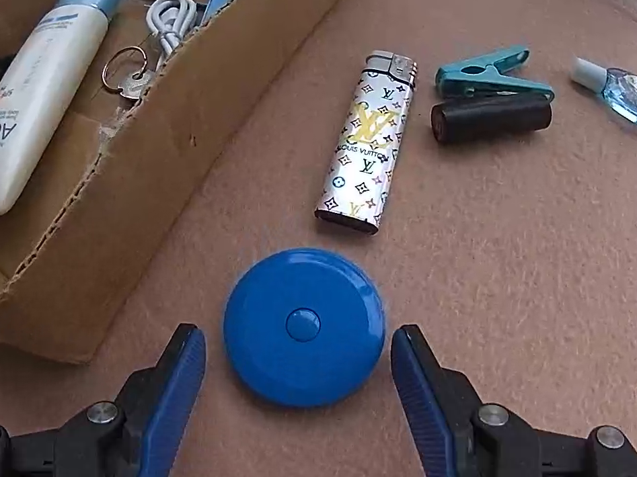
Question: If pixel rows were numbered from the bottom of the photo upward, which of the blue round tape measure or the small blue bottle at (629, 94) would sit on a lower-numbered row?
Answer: the blue round tape measure

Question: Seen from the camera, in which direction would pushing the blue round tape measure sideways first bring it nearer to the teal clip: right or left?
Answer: right

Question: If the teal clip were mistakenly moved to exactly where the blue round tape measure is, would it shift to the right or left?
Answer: left

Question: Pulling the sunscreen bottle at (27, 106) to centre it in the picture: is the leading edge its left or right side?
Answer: right

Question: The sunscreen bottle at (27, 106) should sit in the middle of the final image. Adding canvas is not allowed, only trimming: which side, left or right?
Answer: right

